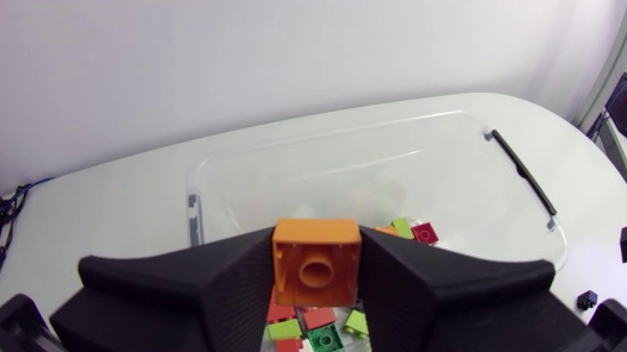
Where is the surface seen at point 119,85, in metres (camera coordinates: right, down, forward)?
(-0.312, -0.140, 0.332)

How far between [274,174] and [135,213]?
0.290 m

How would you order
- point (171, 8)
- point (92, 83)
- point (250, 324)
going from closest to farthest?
1. point (250, 324)
2. point (171, 8)
3. point (92, 83)

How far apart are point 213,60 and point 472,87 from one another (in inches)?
24.81

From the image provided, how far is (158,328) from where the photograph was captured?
36 millimetres

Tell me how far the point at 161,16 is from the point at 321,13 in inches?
9.48

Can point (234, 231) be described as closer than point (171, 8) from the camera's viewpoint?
Yes

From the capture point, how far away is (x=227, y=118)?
46.3 centimetres

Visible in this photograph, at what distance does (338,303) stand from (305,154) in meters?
0.139

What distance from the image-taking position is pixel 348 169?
9.67 inches

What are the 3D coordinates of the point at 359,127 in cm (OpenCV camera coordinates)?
(3.9, -4.0, 21.9)

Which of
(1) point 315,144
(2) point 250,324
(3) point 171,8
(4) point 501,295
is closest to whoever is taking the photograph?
(4) point 501,295

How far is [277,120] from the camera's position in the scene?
0.504m

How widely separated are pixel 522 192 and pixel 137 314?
273mm

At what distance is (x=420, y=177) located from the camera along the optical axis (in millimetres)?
294

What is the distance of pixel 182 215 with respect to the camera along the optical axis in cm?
36.1

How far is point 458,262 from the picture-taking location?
0.056 meters

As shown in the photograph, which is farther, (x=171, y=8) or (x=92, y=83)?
(x=92, y=83)

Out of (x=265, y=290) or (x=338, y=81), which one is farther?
(x=338, y=81)

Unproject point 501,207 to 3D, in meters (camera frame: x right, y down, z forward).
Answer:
(0.189, 0.035, 0.223)

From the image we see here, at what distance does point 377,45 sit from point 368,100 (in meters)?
0.126

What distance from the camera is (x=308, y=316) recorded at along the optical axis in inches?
9.99

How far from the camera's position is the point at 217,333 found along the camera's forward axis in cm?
4.6
